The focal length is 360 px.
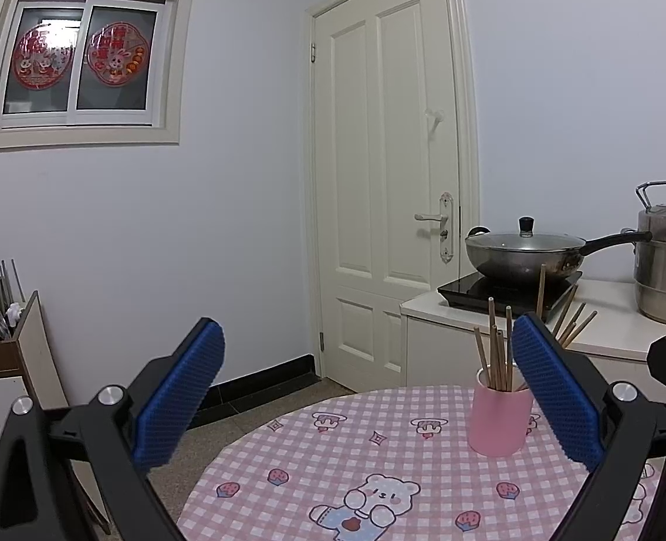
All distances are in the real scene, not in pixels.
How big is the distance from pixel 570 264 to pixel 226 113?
60.82 inches

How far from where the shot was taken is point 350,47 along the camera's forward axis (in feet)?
4.818

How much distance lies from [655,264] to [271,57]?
1.859 meters

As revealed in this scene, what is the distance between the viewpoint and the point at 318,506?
355 millimetres

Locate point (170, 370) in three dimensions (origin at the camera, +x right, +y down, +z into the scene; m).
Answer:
(-0.045, 0.029, 0.091)

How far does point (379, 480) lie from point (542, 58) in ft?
3.870

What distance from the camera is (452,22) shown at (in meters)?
1.047

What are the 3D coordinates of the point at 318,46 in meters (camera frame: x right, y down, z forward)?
(-0.100, -1.154, 1.629)

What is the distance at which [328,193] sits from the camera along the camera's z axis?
175.7cm

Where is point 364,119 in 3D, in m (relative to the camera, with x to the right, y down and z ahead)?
(0.130, -0.658, 1.488)

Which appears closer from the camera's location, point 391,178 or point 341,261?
point 391,178

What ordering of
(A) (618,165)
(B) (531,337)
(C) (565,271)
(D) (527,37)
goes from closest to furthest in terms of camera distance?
(B) (531,337) < (C) (565,271) < (A) (618,165) < (D) (527,37)

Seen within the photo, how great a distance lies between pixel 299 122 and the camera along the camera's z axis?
1.814m

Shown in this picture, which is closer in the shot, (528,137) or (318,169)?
(528,137)

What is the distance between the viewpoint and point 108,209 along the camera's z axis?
1299 millimetres

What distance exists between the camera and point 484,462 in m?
0.397

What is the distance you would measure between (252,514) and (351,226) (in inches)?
56.02

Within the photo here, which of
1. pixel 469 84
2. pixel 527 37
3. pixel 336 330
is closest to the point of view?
pixel 527 37

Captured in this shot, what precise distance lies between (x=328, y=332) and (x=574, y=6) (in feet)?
6.004

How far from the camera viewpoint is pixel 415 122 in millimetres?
1284

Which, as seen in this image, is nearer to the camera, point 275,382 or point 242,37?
point 242,37

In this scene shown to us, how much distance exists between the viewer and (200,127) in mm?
1491

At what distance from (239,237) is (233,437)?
939 mm
